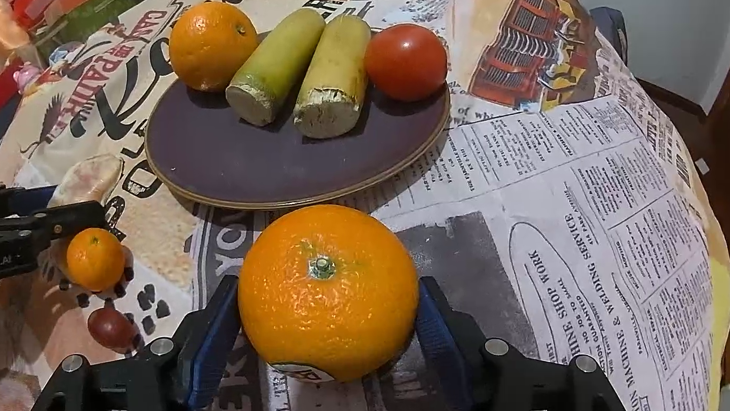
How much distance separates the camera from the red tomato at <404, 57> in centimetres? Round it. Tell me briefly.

16 cm, roughly.

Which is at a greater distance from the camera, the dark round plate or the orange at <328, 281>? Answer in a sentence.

The dark round plate, it's more distant.

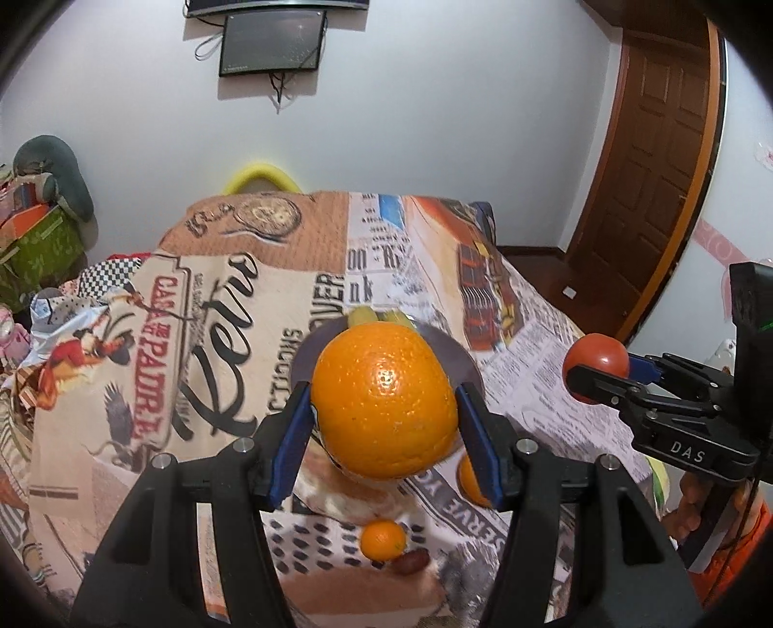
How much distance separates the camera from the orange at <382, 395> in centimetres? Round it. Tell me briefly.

10 cm, roughly.

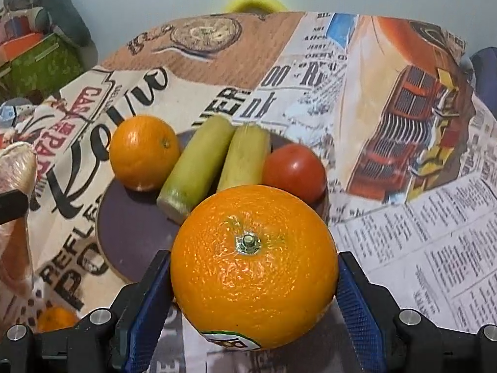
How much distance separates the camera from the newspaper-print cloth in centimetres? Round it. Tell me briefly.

22 cm, roughly.

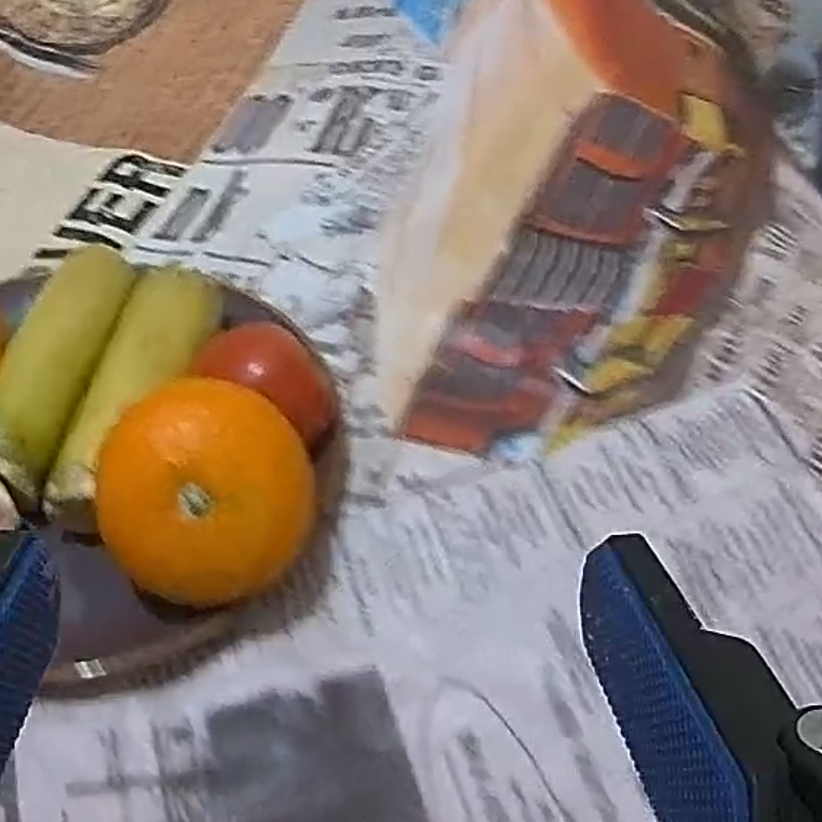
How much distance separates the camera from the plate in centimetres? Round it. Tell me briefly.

25 cm, roughly.

